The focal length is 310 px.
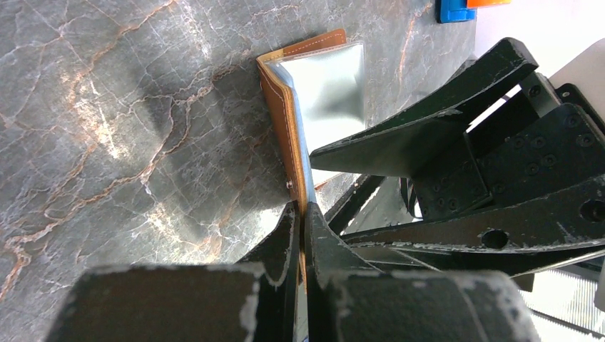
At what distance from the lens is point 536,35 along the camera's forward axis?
0.54 metres

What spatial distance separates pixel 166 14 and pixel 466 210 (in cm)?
17.8

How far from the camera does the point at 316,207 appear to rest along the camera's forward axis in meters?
0.14

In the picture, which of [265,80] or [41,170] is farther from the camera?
[265,80]

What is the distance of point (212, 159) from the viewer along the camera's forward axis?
0.17m

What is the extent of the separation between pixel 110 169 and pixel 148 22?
0.208 ft

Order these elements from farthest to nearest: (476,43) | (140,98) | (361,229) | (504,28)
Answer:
1. (476,43)
2. (504,28)
3. (361,229)
4. (140,98)

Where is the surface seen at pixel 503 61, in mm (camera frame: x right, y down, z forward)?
(96, -54, 150)

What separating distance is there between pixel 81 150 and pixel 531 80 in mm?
203

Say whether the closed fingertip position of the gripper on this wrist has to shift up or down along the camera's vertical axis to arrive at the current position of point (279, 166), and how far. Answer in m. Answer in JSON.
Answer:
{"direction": "up", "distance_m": 0.022}

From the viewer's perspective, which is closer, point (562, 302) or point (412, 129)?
point (412, 129)

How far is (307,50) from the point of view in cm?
20.6

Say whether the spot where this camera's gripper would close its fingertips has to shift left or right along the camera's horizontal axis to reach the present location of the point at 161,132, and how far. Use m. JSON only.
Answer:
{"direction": "left", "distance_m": 0.065}

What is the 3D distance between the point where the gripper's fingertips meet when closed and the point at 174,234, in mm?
67

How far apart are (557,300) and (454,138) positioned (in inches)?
139.58

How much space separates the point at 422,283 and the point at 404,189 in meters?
0.37

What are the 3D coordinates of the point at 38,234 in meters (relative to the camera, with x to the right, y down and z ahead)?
(-0.098, 0.023, 0.112)

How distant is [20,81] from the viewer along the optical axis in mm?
101

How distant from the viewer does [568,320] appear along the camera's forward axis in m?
2.67

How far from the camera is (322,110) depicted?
0.21 meters

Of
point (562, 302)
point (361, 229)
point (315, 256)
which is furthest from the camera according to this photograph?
point (562, 302)

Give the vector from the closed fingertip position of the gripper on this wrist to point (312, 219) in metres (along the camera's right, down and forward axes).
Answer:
(0.004, -0.001, -0.032)

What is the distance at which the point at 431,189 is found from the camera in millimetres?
190

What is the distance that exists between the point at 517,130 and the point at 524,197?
0.04 metres

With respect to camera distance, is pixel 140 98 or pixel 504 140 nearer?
pixel 140 98

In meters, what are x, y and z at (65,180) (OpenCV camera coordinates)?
(-0.091, 0.003, 0.115)

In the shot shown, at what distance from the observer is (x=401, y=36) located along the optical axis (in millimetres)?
317
